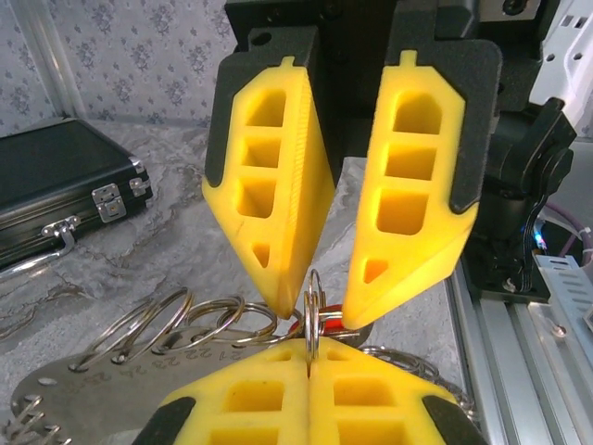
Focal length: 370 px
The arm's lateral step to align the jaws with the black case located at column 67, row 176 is 25.1 centimetres left.
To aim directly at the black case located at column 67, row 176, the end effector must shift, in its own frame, down.
